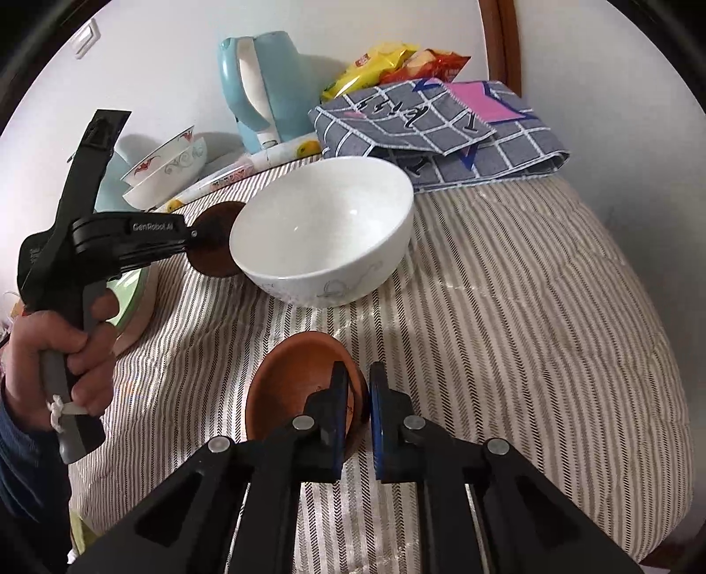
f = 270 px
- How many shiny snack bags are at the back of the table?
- There are two snack bags.
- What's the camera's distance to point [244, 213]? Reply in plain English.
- Around 180mm.
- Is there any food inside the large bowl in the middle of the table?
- No, it's empty.
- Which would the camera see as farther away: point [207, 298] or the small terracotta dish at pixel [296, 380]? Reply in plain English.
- Point [207, 298] is deeper.
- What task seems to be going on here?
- Moving or sorting bowls with grippers.
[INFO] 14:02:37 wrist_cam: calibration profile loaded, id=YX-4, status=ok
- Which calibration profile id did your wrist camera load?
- The calibration profile id is YX-4.
